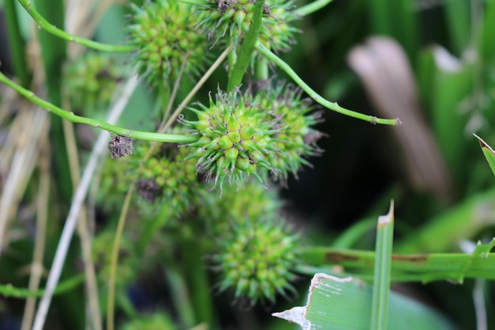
Can you tell me whether the thin stalk near [133, 187] or the curved stem near [318, 96] is closer to the camera?
The curved stem
Calculate the distance from the curved stem near [318, 96] to the spiny green fruit near [232, 138]. I need it in cm.
2.0 cm
What's the distance from my viewpoint to the point at [143, 15] (cm)?
21.3 cm
please estimate depth for the spiny green fruit near [232, 138]
I need it in cm.
18.5 cm
Range to the point at [258, 279] (cm)?
22.5 cm
Range to the point at [223, 167] (cm)?
18.6 cm
